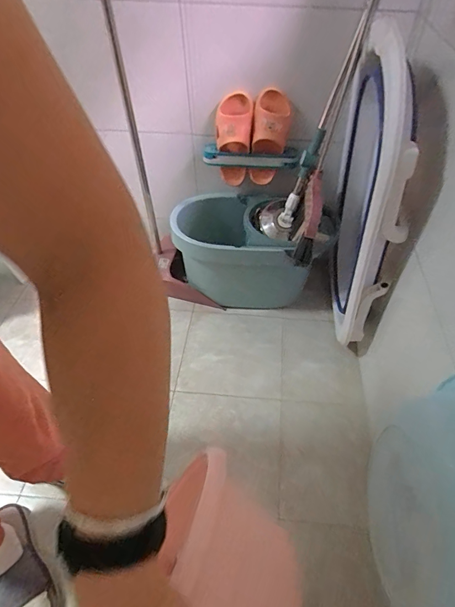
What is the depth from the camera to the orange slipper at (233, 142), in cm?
106.1
